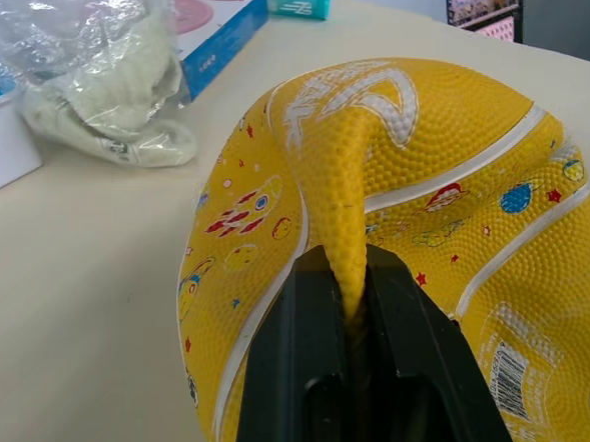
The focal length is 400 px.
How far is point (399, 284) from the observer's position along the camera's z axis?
7.1 centimetres

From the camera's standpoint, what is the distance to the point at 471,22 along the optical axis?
2.682 ft

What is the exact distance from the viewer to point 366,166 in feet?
0.288

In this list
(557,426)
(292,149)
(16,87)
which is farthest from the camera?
(16,87)

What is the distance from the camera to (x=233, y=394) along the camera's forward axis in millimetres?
100

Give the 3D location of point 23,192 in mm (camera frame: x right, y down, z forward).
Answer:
(-199, -21, 291)

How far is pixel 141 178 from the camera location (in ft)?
1.001

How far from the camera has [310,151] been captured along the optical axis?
0.273 ft

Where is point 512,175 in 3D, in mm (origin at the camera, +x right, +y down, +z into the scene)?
(69, -15, 124)

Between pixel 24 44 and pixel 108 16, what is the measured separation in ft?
0.198

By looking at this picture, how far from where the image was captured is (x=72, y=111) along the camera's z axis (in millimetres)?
268

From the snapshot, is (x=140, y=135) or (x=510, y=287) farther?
(x=140, y=135)

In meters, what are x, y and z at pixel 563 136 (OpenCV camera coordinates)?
(0.092, -0.029, 0.131)

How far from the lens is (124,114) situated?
0.940ft

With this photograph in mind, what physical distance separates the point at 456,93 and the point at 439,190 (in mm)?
26

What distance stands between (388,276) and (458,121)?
0.170ft

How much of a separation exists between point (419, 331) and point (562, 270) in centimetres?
10.8

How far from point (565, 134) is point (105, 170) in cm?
29.9

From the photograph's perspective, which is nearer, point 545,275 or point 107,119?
point 545,275

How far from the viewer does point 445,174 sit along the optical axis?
10.2 centimetres

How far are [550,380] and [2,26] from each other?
348 millimetres

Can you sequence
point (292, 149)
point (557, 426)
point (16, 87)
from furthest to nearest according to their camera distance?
1. point (16, 87)
2. point (557, 426)
3. point (292, 149)

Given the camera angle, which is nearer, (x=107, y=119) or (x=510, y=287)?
(x=510, y=287)
